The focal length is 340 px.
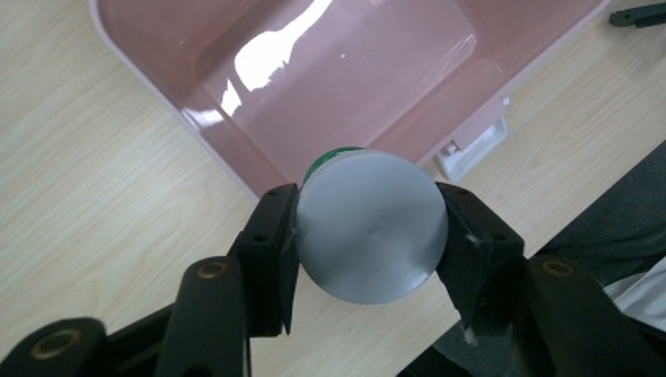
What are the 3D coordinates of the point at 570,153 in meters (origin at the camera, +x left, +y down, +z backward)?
(-0.224, -0.034, -0.318)

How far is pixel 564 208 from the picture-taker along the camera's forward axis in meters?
0.326

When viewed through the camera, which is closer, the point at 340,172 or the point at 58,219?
the point at 340,172

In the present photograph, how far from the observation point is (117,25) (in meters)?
0.154

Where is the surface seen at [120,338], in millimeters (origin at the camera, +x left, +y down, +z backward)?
(38, 27, -60)

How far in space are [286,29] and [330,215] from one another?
0.749 feet

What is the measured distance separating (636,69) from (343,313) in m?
0.354

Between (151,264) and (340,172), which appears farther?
(151,264)

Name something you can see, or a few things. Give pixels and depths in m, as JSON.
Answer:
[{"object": "box", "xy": [330, 71], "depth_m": 0.279}, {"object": "grey-capped green bottle", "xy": [369, 236], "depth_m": 0.089}]

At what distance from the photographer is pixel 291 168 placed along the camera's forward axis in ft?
0.943

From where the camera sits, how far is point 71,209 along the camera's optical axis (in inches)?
10.65

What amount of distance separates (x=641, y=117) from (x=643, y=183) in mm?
120

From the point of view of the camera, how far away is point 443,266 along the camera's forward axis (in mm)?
93

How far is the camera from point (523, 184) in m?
0.317

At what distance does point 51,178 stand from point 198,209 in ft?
0.374

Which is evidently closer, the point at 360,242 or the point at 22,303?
the point at 360,242

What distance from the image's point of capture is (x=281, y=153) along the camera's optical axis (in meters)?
0.284

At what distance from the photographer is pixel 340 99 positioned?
28.4cm
